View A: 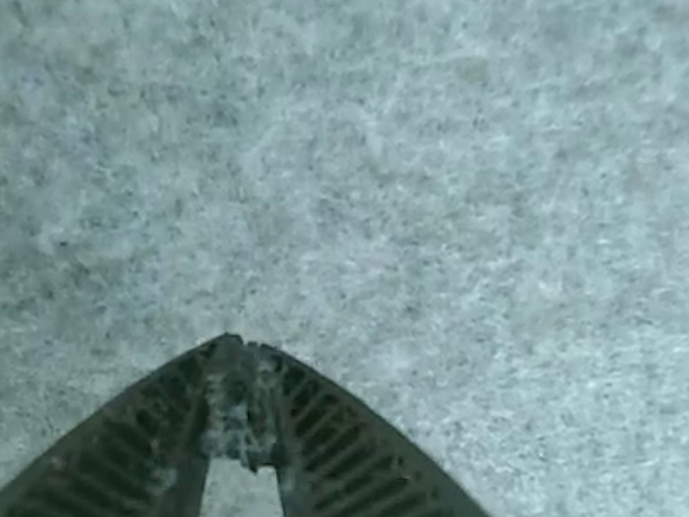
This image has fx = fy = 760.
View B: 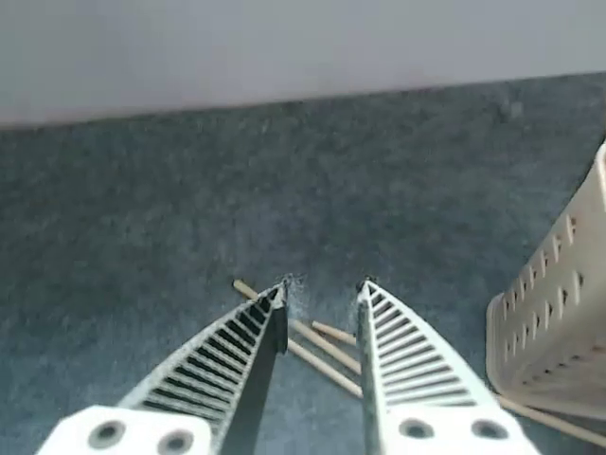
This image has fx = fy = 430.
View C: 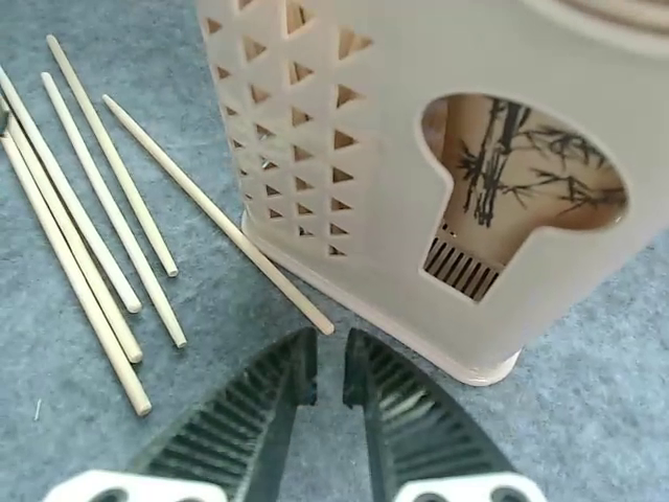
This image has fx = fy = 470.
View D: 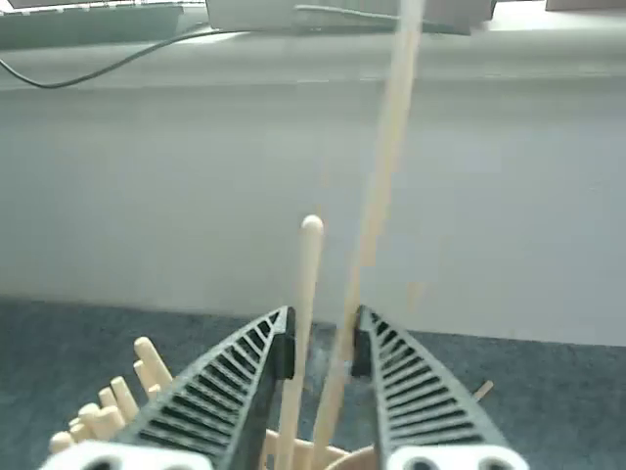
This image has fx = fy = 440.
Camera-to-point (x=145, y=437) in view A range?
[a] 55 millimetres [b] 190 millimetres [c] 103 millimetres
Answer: [c] 103 millimetres
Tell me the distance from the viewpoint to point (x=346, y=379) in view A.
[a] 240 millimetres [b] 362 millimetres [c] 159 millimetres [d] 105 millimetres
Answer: [c] 159 millimetres
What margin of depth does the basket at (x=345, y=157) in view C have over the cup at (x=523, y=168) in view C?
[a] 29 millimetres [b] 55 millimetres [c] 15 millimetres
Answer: [a] 29 millimetres
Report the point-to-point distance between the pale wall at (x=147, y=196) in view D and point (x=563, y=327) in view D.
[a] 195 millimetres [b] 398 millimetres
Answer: [b] 398 millimetres
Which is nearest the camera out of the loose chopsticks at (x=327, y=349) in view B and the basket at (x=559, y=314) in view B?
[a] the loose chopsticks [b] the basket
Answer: [b] the basket
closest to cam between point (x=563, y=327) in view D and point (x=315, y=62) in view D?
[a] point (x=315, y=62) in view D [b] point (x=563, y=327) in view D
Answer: [a] point (x=315, y=62) in view D
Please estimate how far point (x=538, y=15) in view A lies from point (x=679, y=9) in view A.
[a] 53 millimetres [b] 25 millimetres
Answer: [b] 25 millimetres
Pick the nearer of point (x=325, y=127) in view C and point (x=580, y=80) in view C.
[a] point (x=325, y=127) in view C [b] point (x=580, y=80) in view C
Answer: [b] point (x=580, y=80) in view C
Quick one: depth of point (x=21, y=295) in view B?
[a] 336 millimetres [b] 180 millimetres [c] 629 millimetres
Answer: [a] 336 millimetres
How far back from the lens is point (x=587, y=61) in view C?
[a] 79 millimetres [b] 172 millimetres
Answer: [a] 79 millimetres
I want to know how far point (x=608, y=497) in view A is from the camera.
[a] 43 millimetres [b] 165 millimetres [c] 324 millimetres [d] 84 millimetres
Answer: [b] 165 millimetres
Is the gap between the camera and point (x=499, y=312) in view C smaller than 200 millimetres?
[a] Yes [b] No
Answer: [a] Yes
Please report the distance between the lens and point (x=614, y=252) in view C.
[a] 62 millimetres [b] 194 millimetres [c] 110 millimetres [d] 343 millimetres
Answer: [c] 110 millimetres
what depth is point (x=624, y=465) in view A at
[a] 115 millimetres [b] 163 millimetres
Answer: [b] 163 millimetres
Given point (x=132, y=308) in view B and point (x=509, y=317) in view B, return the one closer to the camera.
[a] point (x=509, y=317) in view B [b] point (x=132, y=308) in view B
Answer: [a] point (x=509, y=317) in view B
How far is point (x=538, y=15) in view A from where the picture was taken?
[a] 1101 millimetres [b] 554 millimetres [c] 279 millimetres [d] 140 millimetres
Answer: [d] 140 millimetres
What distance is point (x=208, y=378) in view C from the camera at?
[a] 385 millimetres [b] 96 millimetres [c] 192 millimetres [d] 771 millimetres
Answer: [c] 192 millimetres
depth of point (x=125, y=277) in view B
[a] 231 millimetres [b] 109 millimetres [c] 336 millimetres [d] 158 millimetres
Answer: [c] 336 millimetres
